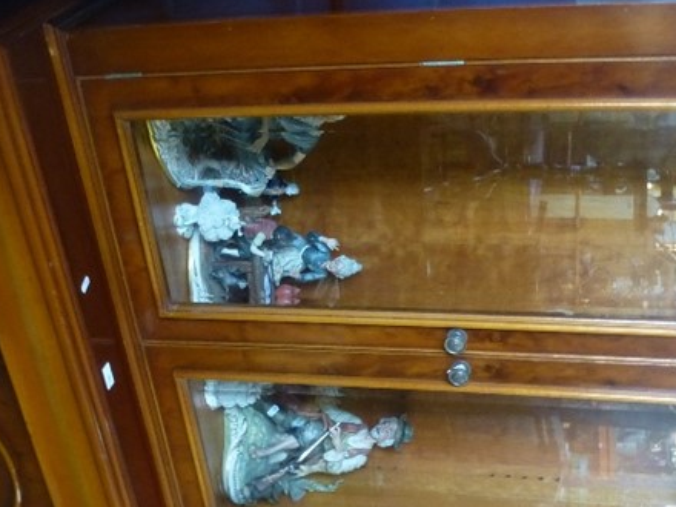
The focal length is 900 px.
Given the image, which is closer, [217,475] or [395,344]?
[395,344]

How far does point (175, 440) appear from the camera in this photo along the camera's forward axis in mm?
1058

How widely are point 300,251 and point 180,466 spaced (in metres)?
0.30

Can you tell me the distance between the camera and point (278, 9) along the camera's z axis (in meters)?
0.84

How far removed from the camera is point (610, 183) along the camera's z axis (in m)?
0.98

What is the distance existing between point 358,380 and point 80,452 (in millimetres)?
323

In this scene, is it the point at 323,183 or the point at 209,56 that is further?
the point at 323,183

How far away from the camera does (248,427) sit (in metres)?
1.12

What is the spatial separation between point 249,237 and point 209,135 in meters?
0.13

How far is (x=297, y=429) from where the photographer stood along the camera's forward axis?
3.69 feet

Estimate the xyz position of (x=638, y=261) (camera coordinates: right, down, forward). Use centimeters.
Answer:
(32, 1, 96)

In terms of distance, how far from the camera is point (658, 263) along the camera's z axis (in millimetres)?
954

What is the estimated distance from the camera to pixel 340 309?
947mm

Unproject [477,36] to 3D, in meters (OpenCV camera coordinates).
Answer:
(0.12, -0.18, 0.77)

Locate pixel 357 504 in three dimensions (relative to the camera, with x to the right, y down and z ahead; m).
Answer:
(0.02, 0.31, 1.11)

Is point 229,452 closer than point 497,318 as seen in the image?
No

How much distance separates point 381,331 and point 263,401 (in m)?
0.25

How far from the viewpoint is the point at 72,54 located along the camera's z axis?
0.88 m

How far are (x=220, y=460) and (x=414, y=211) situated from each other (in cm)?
39

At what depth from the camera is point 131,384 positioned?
40.3 inches

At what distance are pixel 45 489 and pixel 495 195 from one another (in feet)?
2.08
